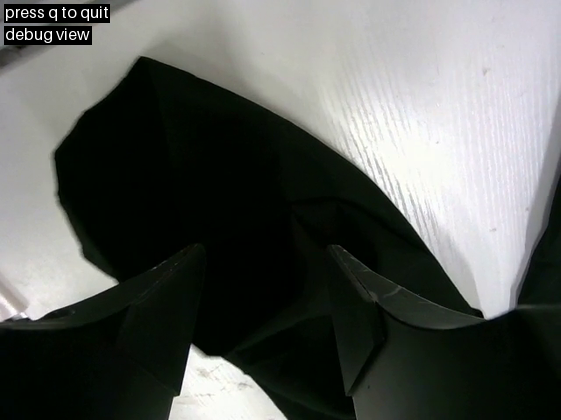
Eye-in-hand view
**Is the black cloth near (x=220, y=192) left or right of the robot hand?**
left

